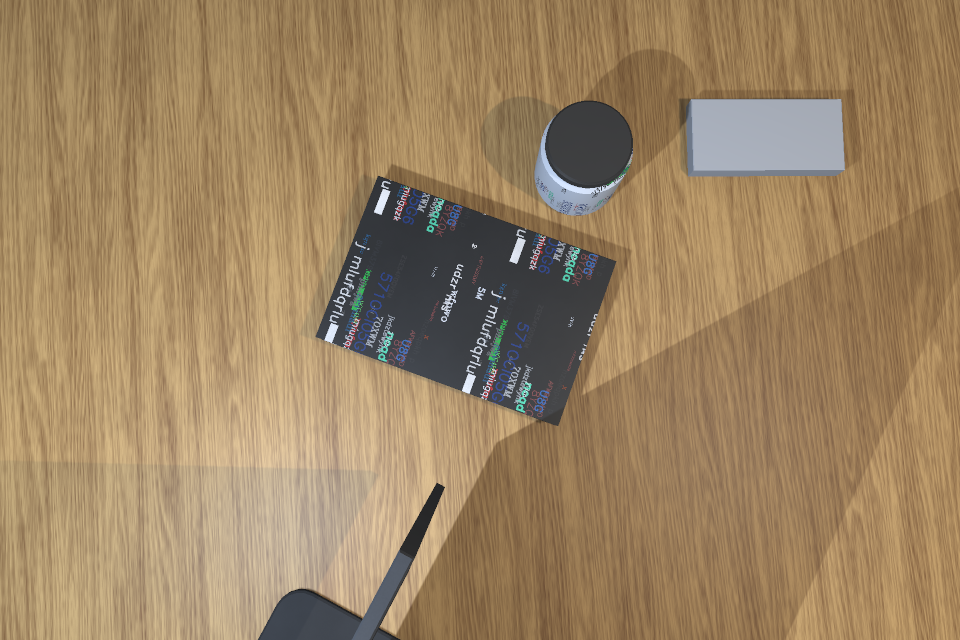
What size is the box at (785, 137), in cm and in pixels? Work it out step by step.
Actual size ≈ 15.4 cm
Edges: (687, 137), (842, 137)
Size in pixels = 842 - 687 = 155 px
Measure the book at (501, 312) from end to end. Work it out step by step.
Actual size ≈ 24.5 cm
Edges: (347, 256), (586, 343)
Size in pixels = √((586 - 347)² + (343 - 256)²) = 254 px
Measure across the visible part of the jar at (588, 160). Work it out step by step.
Actual size ≈ 7.9 cm
Edges: (542, 137), (622, 177)
Size in pixels = √((622 - 542)² + (177 - 137)²) = 89 px
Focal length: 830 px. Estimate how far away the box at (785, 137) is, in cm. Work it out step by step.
Distance from the camera = focal length · actual size / size in pixels = 830 · 15.4 / 155 = 82.5 cm
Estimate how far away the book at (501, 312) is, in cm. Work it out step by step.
Distance from the camera = focal length · actual size / size in pixels = 830 · 24.5 / 254 = 80.1 cm
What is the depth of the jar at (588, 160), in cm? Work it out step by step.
Distance from the camera = focal length · actual size / size in pixels = 830 · 7.9 / 89 = 73.7 cm
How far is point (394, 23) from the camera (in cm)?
85.9
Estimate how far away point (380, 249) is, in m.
0.80
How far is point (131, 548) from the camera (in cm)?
80.4
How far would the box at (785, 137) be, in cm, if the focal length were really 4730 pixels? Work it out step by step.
Distance from the camera = focal length · actual size / size in pixels = 4730 · 15.4 / 155 = 469.9 cm
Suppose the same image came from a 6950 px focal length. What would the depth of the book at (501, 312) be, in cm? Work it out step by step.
Distance from the camera = focal length · actual size / size in pixels = 6950 · 24.5 / 254 = 670.4 cm
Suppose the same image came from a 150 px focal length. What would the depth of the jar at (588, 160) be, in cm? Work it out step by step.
Distance from the camera = focal length · actual size / size in pixels = 150 · 7.9 / 89 = 13.3 cm
